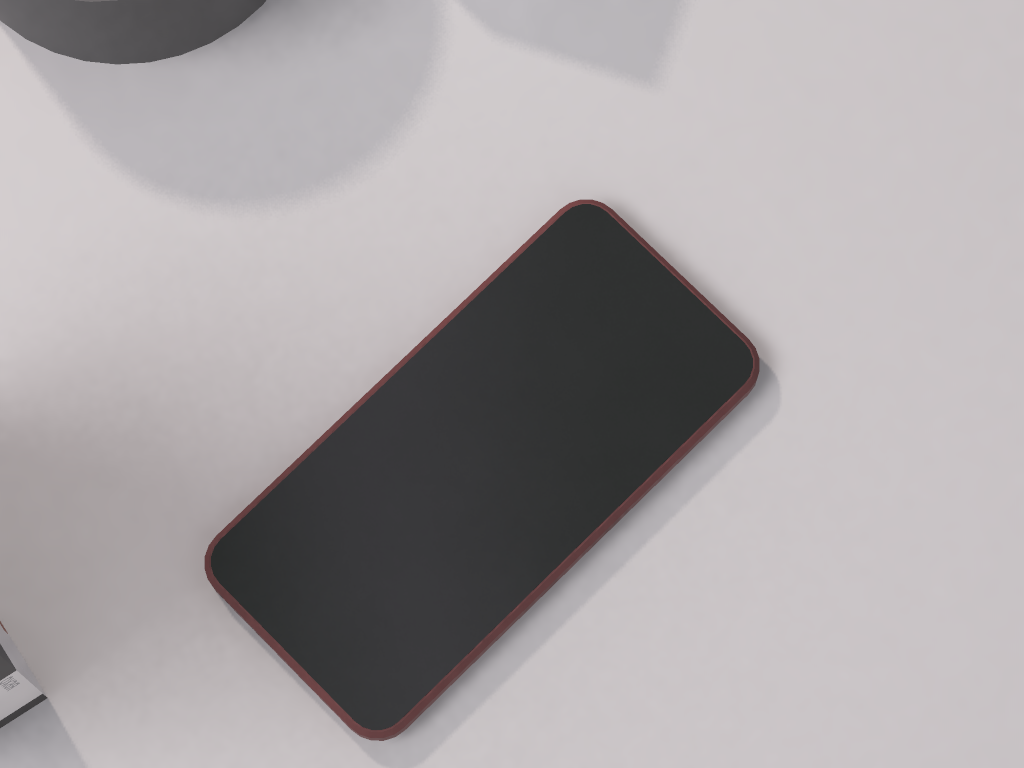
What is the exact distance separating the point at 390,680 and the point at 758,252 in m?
0.16

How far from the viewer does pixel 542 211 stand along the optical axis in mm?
849

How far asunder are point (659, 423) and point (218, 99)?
0.16 metres

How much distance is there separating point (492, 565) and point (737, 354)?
9.1cm

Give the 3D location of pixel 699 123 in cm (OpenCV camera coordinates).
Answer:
(5.4, -7.5, 85.5)

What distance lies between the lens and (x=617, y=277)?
0.83m

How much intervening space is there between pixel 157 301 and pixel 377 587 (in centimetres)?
10.6

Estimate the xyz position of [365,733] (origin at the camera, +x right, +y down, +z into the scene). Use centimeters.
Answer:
(-4.0, 9.5, 80.5)

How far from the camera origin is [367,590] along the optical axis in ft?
2.67

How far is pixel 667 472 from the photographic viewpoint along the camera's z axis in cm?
82.6

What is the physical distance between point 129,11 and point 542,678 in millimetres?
217

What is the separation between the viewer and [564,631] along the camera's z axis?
2.685ft

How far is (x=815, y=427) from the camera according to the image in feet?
2.73

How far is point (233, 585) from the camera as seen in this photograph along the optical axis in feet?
2.67

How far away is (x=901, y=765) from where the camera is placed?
0.81 m

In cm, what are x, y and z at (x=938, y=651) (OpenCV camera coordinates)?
(11.7, 7.3, 81.5)

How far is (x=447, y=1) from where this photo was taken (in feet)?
2.84

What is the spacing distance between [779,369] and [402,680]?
13.8cm
